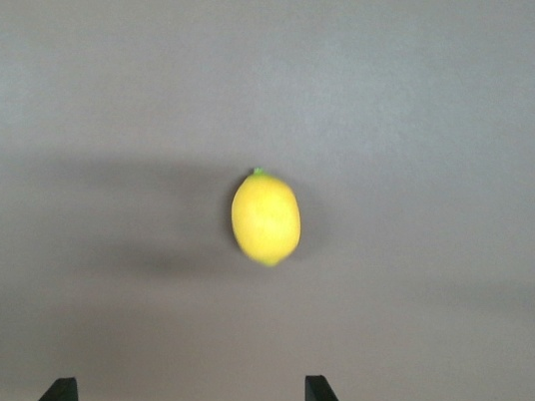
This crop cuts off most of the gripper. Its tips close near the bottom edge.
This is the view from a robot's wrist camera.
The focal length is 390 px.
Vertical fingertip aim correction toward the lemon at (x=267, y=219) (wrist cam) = up
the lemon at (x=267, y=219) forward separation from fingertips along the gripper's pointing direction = 16 cm
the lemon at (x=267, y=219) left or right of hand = right
